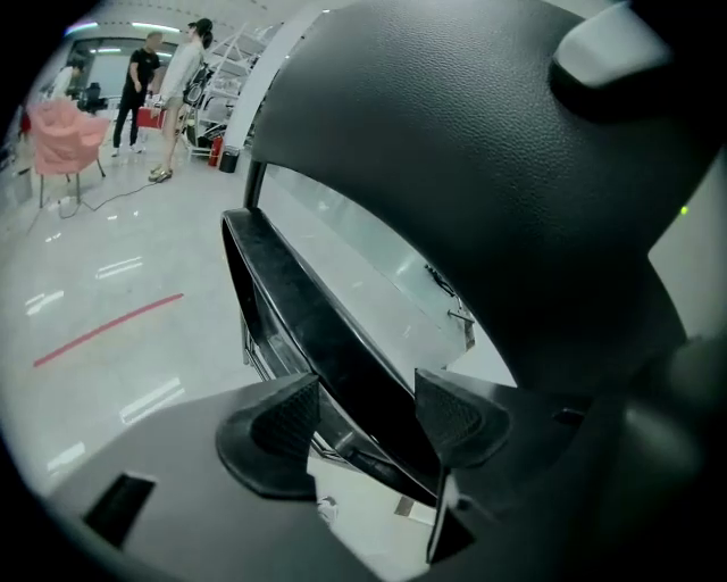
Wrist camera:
Depth to the spot at pixel (x=223, y=329), please. Report lengths in cm.
66 cm
Estimate depth: the spot at pixel (x=477, y=363). Report lengths in cm.
95 cm
Distance, the spot at pixel (x=215, y=330) to the spot at pixel (x=477, y=363)? Report lengths in cm.
148 cm
